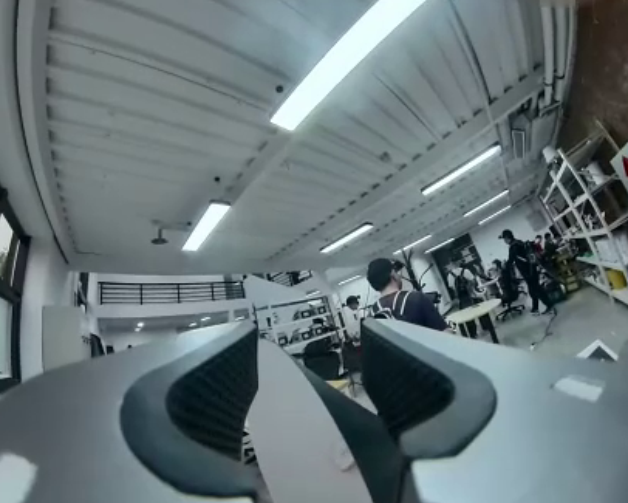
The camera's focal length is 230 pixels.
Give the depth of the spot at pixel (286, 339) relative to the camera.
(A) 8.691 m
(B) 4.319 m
B
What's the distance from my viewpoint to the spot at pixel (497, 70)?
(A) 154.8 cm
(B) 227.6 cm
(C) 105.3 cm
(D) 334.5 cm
A
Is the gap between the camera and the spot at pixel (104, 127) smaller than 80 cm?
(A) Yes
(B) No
B
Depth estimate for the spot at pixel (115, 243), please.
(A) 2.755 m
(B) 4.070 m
A
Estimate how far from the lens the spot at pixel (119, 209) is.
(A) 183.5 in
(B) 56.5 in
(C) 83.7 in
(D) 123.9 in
C
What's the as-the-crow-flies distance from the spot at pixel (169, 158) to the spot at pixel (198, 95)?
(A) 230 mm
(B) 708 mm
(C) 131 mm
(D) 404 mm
B
